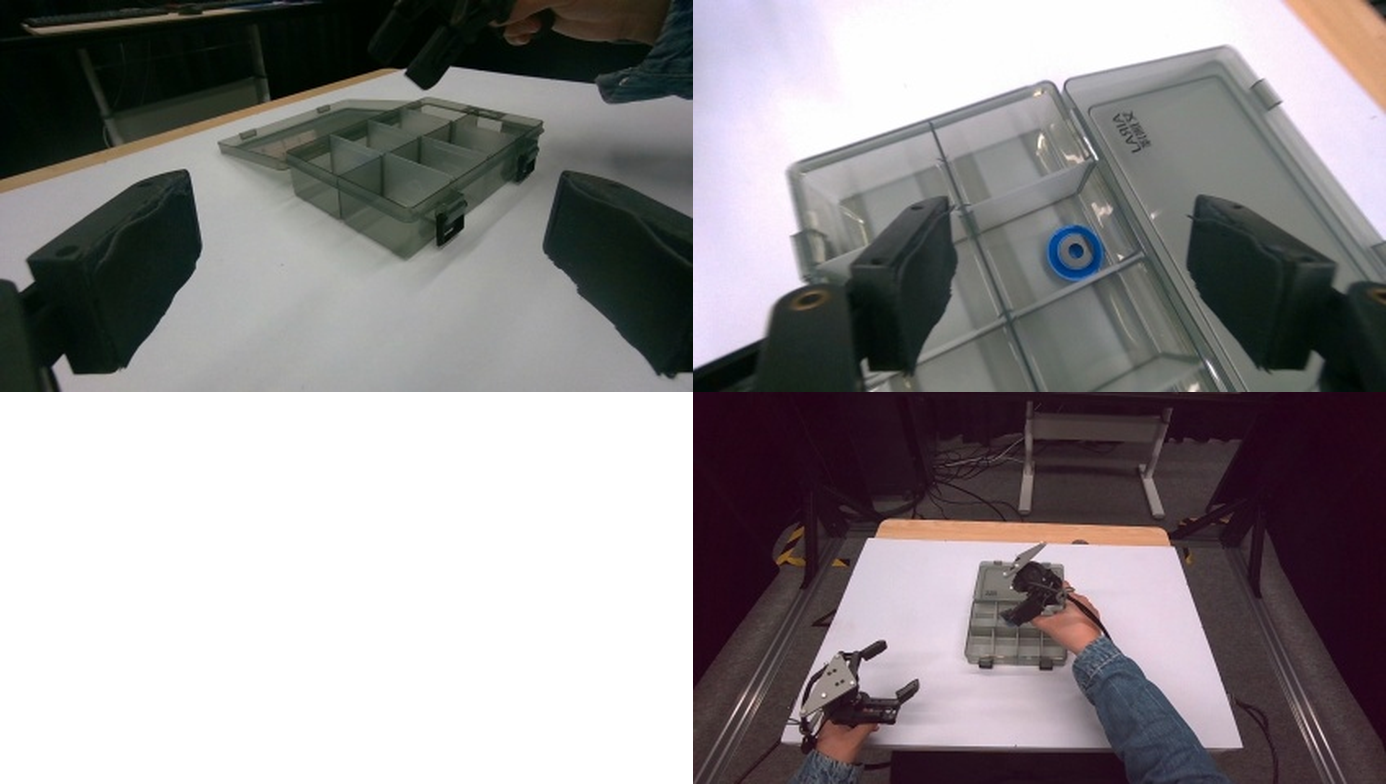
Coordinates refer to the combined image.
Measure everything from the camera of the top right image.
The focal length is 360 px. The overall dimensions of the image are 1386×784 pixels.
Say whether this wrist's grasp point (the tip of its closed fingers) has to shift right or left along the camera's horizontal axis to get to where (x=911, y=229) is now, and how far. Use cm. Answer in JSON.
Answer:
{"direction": "left", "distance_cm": 3.7}

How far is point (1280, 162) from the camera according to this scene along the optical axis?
21.6 centimetres

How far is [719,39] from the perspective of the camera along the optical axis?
223 mm

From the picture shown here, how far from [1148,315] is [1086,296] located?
0.03 m

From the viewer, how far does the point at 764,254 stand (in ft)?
0.59

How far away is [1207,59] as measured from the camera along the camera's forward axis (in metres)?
0.23

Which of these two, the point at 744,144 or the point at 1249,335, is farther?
the point at 744,144

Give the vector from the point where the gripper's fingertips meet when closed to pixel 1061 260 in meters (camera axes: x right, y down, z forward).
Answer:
(0.003, 0.027, 0.074)

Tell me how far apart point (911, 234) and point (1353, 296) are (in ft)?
0.28

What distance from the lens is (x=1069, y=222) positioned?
0.20 m

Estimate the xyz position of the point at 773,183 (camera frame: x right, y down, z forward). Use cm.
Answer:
(-14.6, -0.7, 19.4)

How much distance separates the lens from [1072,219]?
199mm

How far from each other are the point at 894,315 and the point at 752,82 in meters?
0.23

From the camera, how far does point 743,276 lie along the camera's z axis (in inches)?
6.93

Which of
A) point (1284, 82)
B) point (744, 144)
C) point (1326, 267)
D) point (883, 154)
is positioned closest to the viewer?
point (1326, 267)

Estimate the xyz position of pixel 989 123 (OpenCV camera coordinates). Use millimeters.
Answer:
(-26, -38, 188)

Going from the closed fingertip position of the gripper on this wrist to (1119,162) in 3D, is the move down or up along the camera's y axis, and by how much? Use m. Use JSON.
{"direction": "up", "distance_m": 0.025}

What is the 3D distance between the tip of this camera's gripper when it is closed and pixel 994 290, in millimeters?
87

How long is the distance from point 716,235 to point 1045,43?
221mm

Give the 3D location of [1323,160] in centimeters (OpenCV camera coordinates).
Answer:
(18.3, -2.3, 22.7)

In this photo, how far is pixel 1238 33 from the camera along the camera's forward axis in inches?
10.32

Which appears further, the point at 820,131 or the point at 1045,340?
the point at 820,131

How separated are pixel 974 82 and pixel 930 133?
7.0 centimetres

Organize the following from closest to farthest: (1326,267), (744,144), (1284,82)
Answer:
(1326,267)
(744,144)
(1284,82)

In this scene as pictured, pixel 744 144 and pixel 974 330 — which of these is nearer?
pixel 974 330

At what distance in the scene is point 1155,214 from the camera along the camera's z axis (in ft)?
0.63

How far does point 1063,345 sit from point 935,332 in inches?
2.48
